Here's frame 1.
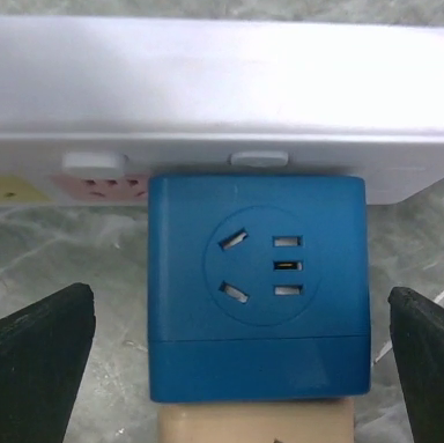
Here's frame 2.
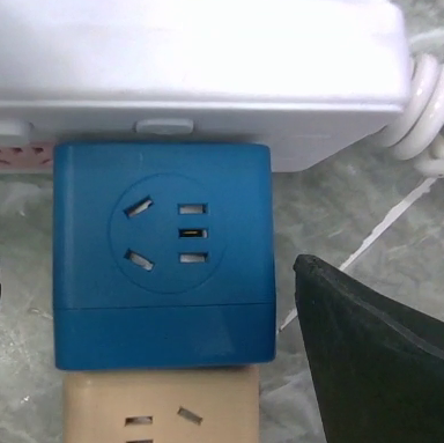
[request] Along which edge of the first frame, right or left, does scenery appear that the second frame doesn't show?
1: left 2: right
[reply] 1
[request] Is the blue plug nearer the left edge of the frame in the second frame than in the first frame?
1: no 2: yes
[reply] 2
